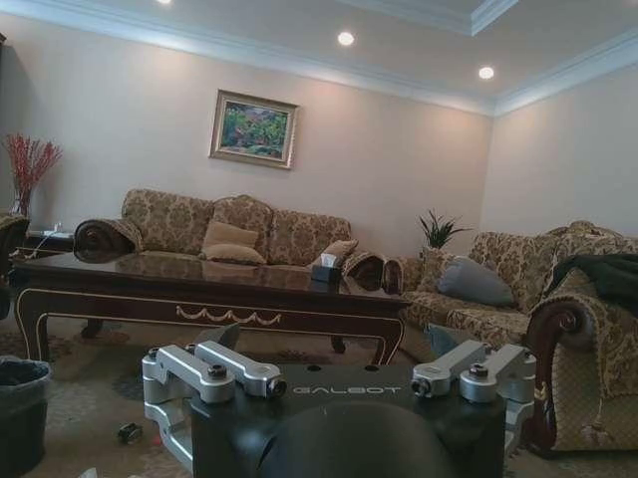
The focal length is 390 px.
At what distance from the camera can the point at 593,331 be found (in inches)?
54.37

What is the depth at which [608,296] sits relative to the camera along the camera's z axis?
1.430m

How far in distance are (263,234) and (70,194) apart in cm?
178.5

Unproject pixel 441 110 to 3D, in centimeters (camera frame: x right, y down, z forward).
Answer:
(139.8, -144.6, 425.9)

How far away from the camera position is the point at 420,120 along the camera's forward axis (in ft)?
13.807

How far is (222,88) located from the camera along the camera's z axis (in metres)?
3.762

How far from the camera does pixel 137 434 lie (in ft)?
4.293

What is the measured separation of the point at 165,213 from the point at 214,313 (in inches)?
77.32

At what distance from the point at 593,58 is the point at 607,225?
1.433m

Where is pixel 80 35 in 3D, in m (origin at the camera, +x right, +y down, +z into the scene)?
(-2.101, -1.862, 3.483)

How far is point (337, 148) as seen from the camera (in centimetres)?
402.5

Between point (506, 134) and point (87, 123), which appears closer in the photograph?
point (87, 123)

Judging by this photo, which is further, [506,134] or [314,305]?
[506,134]

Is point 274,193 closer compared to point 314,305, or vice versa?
point 314,305

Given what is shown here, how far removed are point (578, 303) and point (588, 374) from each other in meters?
0.275

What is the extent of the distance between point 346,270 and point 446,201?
1.834m

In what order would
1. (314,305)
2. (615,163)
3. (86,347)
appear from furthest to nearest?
1. (615,163)
2. (86,347)
3. (314,305)

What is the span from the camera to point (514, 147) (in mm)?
4020

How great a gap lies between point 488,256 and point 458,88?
2.267m

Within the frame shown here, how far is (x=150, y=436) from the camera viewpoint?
53.51 inches

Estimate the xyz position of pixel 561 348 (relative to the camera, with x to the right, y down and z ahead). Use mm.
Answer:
(965, 415, 1501)

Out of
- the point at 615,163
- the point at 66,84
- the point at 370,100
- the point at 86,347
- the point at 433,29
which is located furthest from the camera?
the point at 370,100

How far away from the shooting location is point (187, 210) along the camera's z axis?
3454 mm
